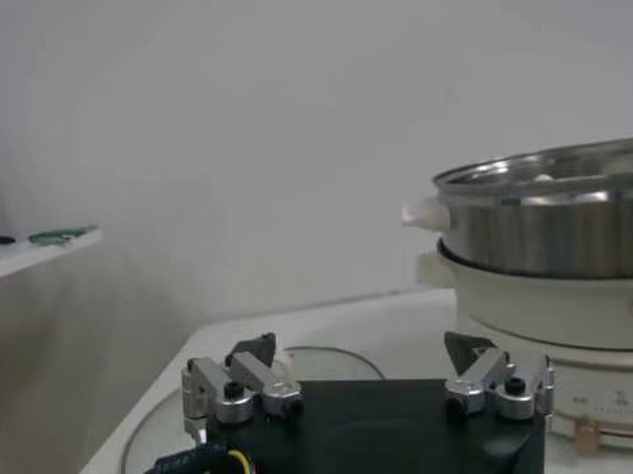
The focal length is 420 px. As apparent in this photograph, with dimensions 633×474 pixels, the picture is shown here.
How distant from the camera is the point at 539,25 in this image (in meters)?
0.635

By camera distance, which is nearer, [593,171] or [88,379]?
[593,171]

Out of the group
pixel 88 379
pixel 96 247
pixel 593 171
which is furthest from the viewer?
pixel 88 379

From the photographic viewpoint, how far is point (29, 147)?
748 millimetres

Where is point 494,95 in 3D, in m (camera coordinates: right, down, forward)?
(0.285, -0.226, 0.664)

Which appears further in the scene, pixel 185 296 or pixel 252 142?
pixel 185 296

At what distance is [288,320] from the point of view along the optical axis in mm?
730

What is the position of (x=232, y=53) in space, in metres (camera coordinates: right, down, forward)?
(-0.133, -0.293, 0.685)

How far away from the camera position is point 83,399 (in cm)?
85.5

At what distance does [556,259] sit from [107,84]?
2.345 ft

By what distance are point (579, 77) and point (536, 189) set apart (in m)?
0.487

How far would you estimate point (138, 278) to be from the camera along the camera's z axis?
787mm

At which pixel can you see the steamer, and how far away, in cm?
(593, 244), 28.0 cm

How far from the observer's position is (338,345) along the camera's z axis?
601mm

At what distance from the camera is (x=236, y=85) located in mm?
696

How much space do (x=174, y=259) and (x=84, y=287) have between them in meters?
0.184

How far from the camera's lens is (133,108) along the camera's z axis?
71.9cm

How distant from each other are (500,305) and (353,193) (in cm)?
40.4
